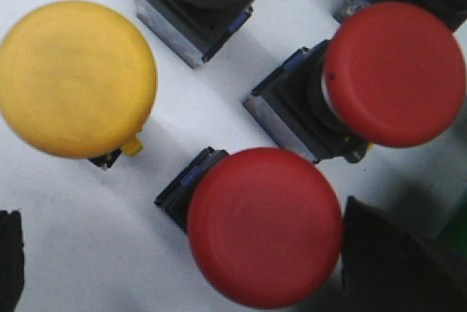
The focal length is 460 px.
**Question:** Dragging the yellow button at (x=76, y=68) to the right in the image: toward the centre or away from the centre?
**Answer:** Toward the centre

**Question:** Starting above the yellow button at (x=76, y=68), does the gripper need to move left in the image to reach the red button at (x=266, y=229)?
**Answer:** No

